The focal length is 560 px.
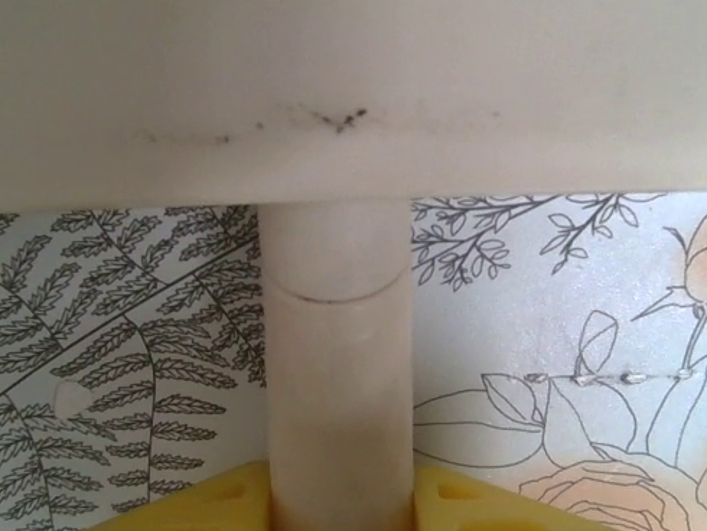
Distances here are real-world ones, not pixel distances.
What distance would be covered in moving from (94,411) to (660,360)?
0.09m

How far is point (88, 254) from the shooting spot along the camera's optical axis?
8.6 cm

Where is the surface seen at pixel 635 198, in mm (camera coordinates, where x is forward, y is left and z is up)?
(86, -42, 10)

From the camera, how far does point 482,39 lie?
5.1 centimetres

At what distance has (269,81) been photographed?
5.1 cm

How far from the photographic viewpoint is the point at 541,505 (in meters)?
0.07

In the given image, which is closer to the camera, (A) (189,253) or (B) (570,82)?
(B) (570,82)

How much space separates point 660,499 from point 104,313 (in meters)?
0.10

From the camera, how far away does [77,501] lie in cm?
9.3

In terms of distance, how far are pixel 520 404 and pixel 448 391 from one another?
0.01m

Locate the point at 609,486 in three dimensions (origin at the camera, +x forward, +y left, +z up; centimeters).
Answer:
(9.4, -4.3, -3.7)

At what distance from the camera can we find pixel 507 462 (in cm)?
9.3

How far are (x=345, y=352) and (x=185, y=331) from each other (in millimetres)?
35

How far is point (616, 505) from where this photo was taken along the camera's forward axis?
0.311 feet

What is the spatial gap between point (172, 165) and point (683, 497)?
97 mm

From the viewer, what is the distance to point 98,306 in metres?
0.09

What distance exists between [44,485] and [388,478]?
0.204ft

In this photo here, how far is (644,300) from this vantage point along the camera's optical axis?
8.9 cm

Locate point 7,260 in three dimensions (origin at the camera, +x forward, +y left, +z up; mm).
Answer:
(86, 55, 1)

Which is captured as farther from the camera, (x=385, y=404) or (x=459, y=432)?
(x=459, y=432)

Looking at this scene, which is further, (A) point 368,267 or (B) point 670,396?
(B) point 670,396
